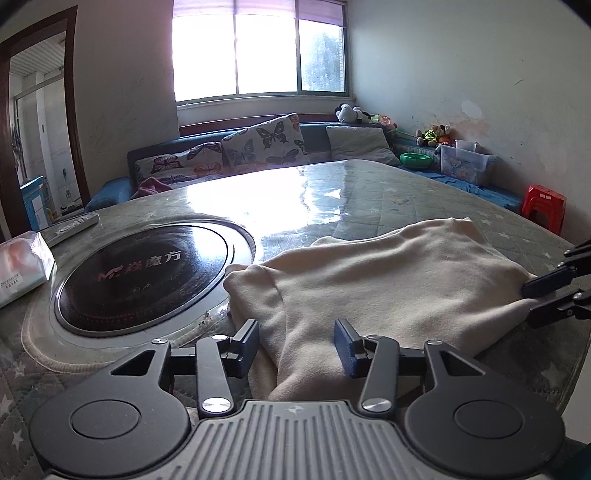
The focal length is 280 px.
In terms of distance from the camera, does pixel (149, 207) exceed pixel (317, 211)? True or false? true
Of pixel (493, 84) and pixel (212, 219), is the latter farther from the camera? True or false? false
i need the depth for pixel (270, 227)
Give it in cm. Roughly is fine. 35 cm
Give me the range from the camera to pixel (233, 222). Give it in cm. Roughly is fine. 38 cm
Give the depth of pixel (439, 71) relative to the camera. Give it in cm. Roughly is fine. 177 cm
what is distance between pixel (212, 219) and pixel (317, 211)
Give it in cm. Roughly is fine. 15 cm
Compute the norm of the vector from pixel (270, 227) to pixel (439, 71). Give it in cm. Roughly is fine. 251 cm
